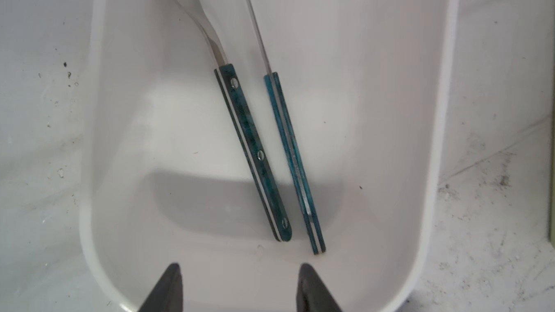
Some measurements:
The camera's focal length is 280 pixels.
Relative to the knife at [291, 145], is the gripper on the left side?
yes
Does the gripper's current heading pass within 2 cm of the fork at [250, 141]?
yes
